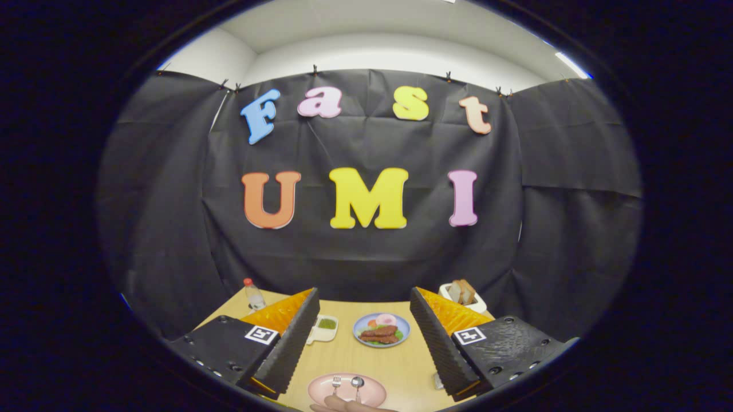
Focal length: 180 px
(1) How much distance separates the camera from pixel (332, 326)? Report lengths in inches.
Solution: 20.9 in
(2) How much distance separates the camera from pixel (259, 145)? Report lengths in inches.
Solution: 30.8 in
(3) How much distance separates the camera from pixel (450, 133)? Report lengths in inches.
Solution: 32.0 in
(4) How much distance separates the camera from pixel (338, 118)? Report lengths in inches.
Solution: 31.1 in
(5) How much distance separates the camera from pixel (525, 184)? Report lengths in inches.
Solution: 30.0 in
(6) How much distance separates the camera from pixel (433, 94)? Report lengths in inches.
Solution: 31.9 in
